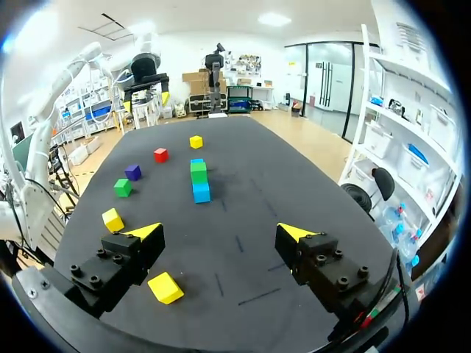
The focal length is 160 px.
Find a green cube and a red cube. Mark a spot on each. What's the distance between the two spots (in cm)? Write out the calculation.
Green cube: pixel (199, 170), depth: about 28.3 cm
Red cube: pixel (160, 154), depth: about 41.0 cm
Gap across the image: about 14.1 cm
Depth gap = 41.0 - 28.3 = 12.7 cm
Total distance = sqrt(gap across the image^2 + depth gap^2) = sqrt(14.1^2 + 12.7^2) = 19.0 cm
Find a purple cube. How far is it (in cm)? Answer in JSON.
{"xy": [133, 170], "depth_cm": 33.7}
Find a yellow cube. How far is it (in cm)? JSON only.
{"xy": [164, 287], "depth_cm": 13.2}
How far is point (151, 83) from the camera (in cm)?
34.6
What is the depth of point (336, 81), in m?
2.558
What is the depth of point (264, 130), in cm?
63.9
